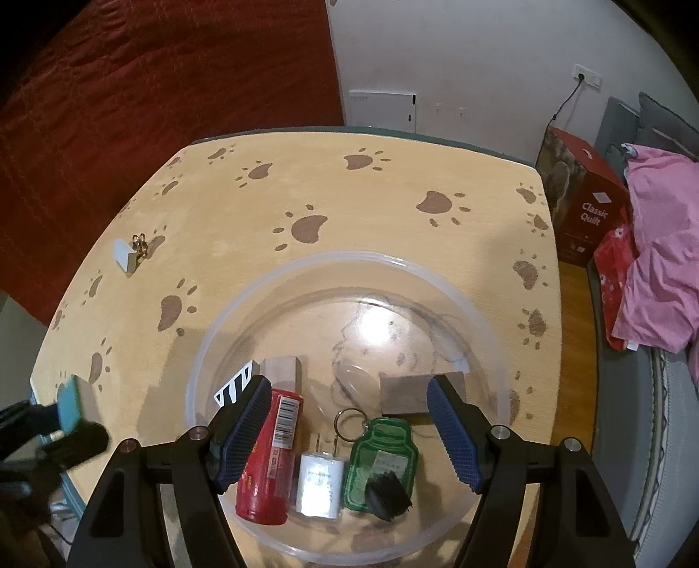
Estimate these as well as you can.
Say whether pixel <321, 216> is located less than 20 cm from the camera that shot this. Nope
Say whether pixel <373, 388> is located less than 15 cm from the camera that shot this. Nope
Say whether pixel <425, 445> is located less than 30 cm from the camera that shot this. Yep
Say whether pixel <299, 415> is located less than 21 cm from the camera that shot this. Yep
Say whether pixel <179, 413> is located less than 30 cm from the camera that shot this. Yep
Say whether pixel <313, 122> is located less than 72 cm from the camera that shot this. Nope
